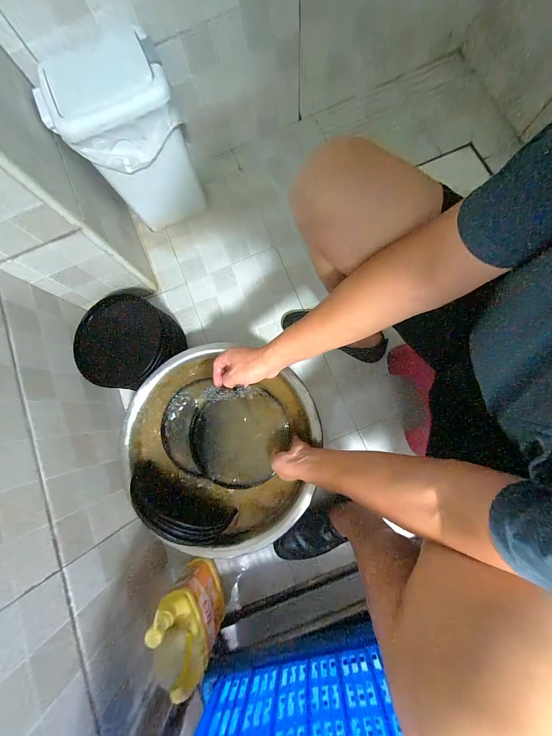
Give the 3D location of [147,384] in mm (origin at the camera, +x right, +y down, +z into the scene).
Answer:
(-311, 39, 648)

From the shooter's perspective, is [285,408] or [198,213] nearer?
[285,408]

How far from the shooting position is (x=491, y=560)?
278 millimetres

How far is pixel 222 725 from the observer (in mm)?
397

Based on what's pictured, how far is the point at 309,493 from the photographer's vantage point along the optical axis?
581mm

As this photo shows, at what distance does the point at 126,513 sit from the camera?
0.601 metres

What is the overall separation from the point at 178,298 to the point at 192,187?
0.326 meters

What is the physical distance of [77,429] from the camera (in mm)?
607

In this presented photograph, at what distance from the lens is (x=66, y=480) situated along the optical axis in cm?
53.3

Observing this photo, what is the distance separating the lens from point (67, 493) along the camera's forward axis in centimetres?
51.9

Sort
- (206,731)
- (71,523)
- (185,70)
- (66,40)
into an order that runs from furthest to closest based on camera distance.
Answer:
(185,70)
(66,40)
(71,523)
(206,731)

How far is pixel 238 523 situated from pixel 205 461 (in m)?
0.156

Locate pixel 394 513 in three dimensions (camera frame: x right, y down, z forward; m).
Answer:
(0.152, 0.187, 0.344)

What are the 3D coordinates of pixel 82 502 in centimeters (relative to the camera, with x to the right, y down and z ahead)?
(-38.7, 26.9, 53.7)

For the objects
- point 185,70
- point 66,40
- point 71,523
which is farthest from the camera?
point 185,70

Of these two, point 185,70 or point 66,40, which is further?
point 185,70

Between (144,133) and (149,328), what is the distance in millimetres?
443

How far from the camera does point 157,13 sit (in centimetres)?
58.0

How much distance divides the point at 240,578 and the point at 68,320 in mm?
842

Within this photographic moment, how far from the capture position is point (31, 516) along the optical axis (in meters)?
0.448

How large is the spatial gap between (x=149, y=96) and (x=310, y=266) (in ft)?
1.655

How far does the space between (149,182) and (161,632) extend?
0.985 m
